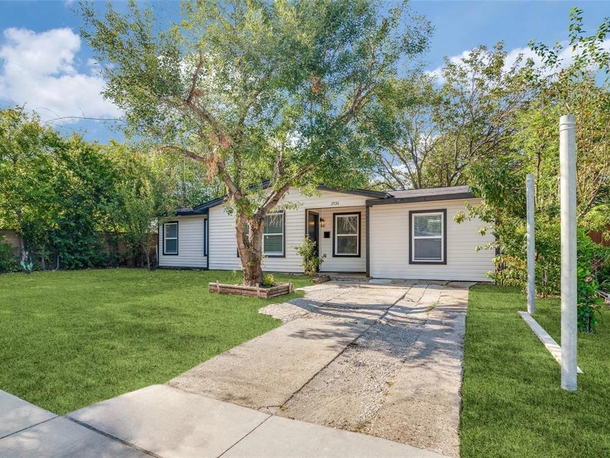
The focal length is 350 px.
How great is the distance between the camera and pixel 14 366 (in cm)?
336

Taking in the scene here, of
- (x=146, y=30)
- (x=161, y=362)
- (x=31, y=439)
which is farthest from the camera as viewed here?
(x=146, y=30)

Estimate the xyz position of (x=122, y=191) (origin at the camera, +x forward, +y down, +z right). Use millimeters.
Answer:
(13658, -1465, -7188)

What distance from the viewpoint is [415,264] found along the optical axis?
1014 cm

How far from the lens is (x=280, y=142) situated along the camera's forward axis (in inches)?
274

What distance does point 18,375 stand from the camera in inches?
123

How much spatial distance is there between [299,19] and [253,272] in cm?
509

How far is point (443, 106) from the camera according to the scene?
1680cm

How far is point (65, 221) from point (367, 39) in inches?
532

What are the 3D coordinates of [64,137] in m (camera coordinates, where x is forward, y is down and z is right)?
(15.41, -4.07, -10.71)

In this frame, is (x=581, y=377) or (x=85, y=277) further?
(x=85, y=277)

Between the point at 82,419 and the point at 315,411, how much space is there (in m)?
1.60

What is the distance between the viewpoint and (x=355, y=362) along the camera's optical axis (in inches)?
140

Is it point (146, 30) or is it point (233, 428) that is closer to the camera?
point (233, 428)

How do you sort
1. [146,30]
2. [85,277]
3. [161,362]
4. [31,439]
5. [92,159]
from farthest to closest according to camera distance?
[92,159], [85,277], [146,30], [161,362], [31,439]

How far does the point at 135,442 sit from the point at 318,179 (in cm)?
562

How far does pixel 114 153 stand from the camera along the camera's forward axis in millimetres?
16728

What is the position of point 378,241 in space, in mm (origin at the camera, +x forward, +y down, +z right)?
(10689, 385, 2255)

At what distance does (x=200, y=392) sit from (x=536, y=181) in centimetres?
687

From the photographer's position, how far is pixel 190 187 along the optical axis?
23.4 m

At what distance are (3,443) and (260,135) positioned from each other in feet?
17.8

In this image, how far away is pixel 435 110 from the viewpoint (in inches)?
670

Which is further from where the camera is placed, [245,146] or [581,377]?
[245,146]
